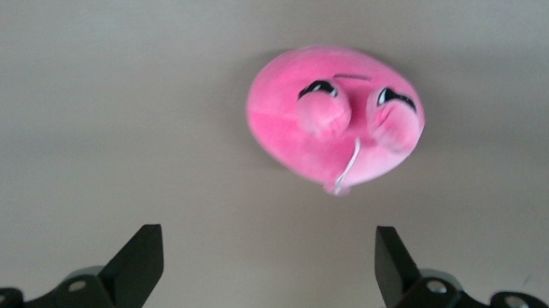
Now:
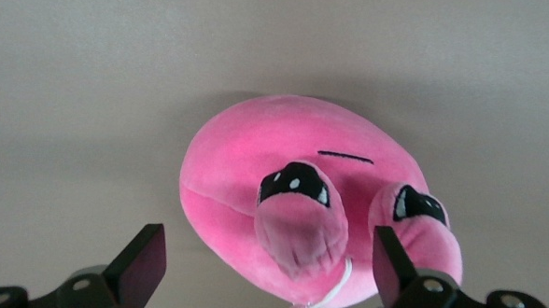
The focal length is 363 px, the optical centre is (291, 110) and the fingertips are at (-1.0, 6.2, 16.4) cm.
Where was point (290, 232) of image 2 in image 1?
[313, 111]
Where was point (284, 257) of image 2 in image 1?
[310, 124]
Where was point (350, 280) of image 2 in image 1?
[360, 153]
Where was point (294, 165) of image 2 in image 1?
[317, 81]
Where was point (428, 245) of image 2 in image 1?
[395, 117]
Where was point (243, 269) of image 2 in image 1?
[293, 160]
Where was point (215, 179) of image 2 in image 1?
[269, 100]
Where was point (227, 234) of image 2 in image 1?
[280, 134]
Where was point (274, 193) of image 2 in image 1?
[304, 94]
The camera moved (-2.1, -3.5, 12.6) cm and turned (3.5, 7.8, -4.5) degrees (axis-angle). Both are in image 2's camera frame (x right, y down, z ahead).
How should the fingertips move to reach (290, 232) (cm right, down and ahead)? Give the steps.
In image 1: (313, 111)
Lens distortion: small
With the camera's turn undone = (313, 111) rotated by (-3.5, -7.8, 4.5) degrees = (263, 133)
Shift in y = 133 - 232 = -99 px
Pixels from centre = 133 - 110 = 23 px
Depth = (focal length · move down - pixels from centre · move ahead) / shift = (363 · (-3.5) - 23 · 12.6) / (-99) = (-1270.5 - 289.8) / (-99) = -1560.3 / (-99) = 15.8 cm
Right of the camera = (x - centre x) · depth / focal length = (290 - 291) · 15.8 / 363 = 0.0 cm
Down from the camera = (y - centre y) · depth / focal length = (232 - 110) · 15.8 / 363 = 5.3 cm
Offset = (right, down, depth) - fingertips = (0.0, 5.3, 15.8) - (-1.0, 6.2, 16.4) = (1.0, -0.9, -0.6) cm
Between the fingers? yes
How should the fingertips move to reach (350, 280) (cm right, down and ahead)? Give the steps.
In image 1: (360, 153)
Lens distortion: small
With the camera's turn undone = (360, 153) rotated by (-3.5, -7.8, 4.5) degrees = (306, 178)
Shift in y = 178 - 280 = -102 px
Pixels from centre = 178 - 110 = 68 px
Depth = (focal length · move down - pixels from centre · move ahead) / shift = (363 · (-3.5) - 68 · 12.6) / (-102) = (-1270.5 - 856.8) / (-102) = -2127.3 / (-102) = 20.9 cm
Right of the camera = (x - centre x) · depth / focal length = (350 - 291) · 20.9 / 363 = 3.4 cm
Down from the camera = (y - centre y) · depth / focal length = (280 - 110) · 20.9 / 363 = 9.8 cm
Offset = (right, down, depth) - fingertips = (3.4, 9.8, 20.9) - (-1.0, 6.2, 16.4) = (4.4, 3.6, 4.5) cm
Between the fingers? no
